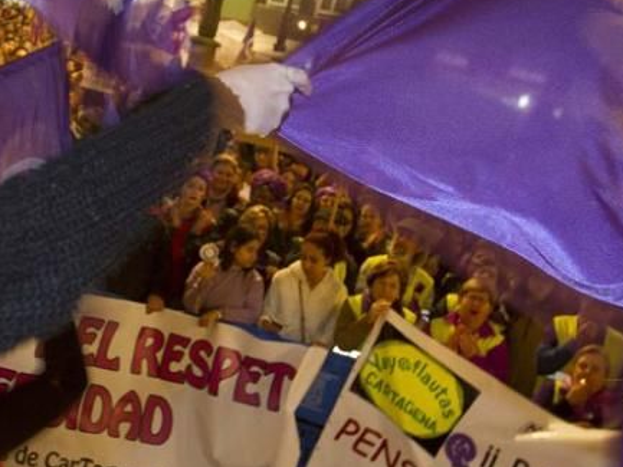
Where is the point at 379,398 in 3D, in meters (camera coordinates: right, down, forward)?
(0.35, 0.88, 5.86)

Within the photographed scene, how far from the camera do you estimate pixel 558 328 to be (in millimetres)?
7158

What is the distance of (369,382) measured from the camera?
590 centimetres

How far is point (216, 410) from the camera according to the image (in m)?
6.11

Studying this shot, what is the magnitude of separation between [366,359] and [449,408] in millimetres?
547

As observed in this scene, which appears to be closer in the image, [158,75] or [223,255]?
[158,75]

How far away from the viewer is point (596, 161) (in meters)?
2.86

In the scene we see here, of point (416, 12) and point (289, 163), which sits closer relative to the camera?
point (416, 12)

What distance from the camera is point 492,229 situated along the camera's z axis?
285 centimetres

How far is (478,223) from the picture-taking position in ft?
9.33

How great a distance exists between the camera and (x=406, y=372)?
226 inches

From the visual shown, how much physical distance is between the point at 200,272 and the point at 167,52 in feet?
12.8

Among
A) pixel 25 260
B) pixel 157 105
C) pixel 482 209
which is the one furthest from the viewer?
pixel 482 209

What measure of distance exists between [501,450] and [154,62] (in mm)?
3187

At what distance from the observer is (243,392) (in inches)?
241

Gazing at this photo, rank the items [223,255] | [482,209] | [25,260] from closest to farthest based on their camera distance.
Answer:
1. [25,260]
2. [482,209]
3. [223,255]

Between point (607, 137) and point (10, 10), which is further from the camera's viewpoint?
point (10, 10)

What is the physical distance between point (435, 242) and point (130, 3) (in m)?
1.28

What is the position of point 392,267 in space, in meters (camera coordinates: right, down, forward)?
(0.50, 0.21, 6.94)

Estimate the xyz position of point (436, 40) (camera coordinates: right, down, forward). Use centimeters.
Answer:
(34, -53, 290)

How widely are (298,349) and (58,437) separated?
1448 millimetres

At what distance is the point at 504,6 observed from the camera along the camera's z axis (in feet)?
9.42

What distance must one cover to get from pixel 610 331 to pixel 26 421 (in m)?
6.30
